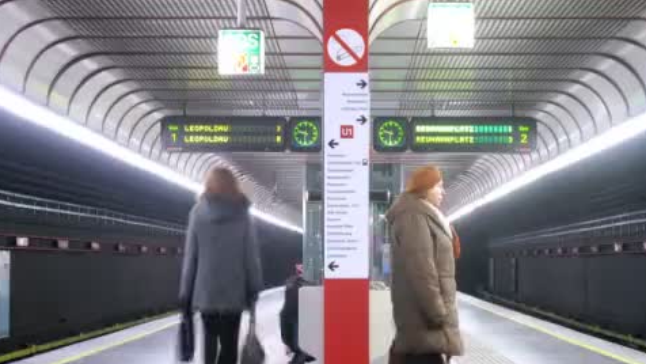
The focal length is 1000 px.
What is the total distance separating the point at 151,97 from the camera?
17.2m

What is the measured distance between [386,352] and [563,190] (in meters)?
12.7

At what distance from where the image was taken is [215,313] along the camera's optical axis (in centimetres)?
584

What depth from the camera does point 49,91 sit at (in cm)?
1344

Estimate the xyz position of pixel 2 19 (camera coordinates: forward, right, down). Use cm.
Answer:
(1114, -358, -181)

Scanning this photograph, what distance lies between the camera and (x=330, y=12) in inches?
280

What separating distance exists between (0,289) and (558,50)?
7.96m

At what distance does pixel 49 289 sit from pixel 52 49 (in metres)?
3.55

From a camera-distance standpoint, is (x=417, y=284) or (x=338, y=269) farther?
(x=338, y=269)

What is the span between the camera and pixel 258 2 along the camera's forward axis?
36.1ft

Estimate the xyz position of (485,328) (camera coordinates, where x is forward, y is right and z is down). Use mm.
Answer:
(16516, 2691, 2420)

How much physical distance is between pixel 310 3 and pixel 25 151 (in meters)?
4.52

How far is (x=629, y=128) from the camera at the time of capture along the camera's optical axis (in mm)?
13138

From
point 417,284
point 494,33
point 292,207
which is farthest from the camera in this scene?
point 292,207

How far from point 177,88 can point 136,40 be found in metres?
3.57

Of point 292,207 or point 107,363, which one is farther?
point 292,207

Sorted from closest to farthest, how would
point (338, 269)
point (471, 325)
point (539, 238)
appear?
point (338, 269)
point (471, 325)
point (539, 238)

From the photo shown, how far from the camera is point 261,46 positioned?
36.3 ft

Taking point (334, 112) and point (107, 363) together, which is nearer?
point (334, 112)

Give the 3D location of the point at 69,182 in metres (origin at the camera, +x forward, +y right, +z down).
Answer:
(15.41, -3.90, 0.01)

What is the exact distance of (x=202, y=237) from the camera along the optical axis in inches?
233

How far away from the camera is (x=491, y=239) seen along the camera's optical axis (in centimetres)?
3525

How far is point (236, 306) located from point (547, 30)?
26.1 ft
